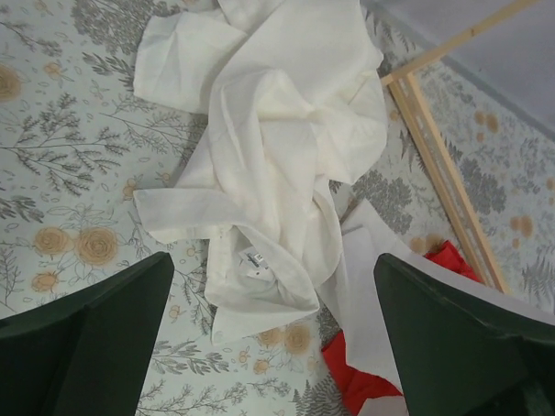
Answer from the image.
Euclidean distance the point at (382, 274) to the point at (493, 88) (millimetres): 749
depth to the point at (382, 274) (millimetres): 140
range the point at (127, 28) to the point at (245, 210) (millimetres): 247
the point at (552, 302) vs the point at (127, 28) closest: point at (127, 28)
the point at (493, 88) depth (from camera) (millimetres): 716
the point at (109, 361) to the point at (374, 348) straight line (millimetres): 384
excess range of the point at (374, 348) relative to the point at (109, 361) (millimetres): 325
